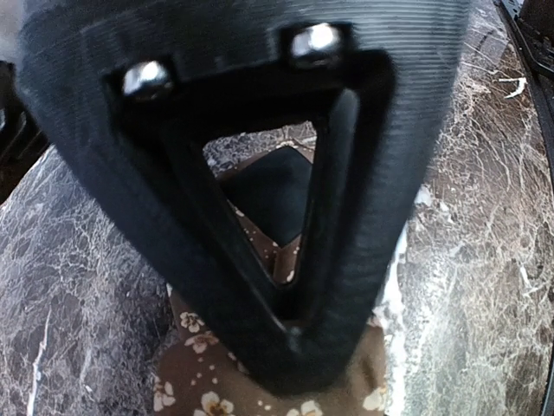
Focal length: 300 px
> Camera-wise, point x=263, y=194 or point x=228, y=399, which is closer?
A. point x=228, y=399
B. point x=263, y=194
A
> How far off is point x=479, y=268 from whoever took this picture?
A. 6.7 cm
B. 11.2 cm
B
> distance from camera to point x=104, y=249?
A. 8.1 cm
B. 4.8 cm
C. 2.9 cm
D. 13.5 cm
D
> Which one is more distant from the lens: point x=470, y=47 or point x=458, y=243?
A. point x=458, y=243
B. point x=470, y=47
B
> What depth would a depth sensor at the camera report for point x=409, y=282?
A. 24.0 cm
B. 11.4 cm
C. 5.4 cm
B
